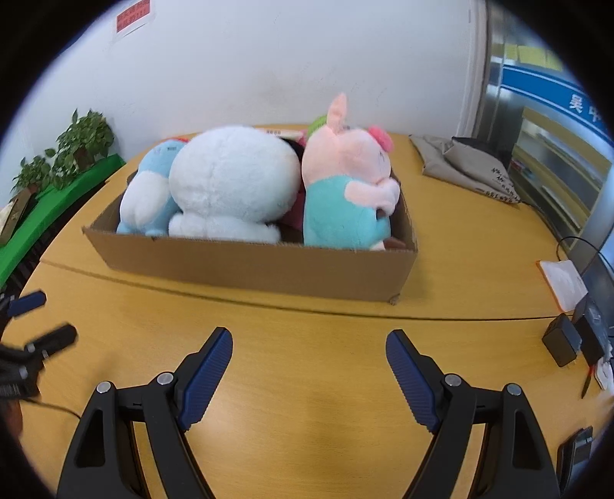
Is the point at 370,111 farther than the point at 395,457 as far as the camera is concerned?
Yes

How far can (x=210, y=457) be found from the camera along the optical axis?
134 mm

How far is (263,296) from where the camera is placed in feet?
0.834

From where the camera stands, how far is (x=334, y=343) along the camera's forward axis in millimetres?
216

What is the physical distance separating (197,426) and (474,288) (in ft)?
1.155

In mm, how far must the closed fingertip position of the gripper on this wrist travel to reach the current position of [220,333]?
51

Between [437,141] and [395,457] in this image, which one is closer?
[395,457]

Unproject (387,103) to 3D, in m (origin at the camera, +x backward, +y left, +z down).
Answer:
(-0.678, -0.290, -0.591)

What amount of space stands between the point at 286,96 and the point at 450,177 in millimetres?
635

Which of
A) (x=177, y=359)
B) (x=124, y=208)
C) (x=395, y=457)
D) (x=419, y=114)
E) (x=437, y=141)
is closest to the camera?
(x=395, y=457)

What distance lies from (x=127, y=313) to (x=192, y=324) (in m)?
0.102

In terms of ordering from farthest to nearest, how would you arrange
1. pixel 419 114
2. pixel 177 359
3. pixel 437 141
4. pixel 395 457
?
pixel 419 114 > pixel 437 141 > pixel 177 359 > pixel 395 457

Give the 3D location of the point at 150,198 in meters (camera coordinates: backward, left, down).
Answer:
(-0.250, 0.207, -0.088)

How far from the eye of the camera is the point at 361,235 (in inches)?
7.91

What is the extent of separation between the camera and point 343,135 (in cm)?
19.9

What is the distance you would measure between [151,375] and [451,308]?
336 millimetres

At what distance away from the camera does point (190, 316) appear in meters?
0.233

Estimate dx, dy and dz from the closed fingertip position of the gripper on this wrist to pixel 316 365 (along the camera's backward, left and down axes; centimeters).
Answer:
(-7.1, -0.7, 5.5)

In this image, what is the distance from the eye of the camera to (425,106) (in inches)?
25.81

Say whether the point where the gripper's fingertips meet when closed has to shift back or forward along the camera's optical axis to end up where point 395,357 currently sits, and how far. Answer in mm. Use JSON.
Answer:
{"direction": "back", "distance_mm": 31}

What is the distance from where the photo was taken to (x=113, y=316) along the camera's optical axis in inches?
8.73

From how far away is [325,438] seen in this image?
15.3 cm

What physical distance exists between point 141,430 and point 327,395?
18.3cm

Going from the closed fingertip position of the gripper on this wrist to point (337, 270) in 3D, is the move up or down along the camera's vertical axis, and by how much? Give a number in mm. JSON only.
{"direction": "up", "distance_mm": 32}

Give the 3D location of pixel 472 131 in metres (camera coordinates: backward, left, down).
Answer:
(-0.664, -0.659, -0.540)

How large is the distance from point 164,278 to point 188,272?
5.5 cm
